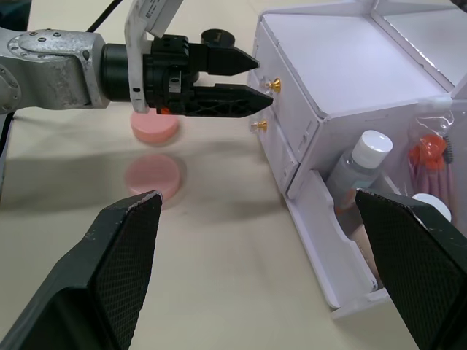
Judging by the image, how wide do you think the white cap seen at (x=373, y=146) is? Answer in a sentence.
The real width of the white cap seen at (x=373, y=146) is roughly 0.8 in.

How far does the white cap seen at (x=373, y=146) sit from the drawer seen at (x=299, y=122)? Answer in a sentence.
distance from the drawer seen at (x=299, y=122) to the white cap seen at (x=373, y=146) is roughly 2.4 in

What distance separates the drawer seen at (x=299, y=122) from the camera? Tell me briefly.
The drawer seen at (x=299, y=122) sits 9.4 in from the camera.

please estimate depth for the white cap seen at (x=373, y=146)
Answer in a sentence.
The white cap seen at (x=373, y=146) is at a depth of 8.1 in.

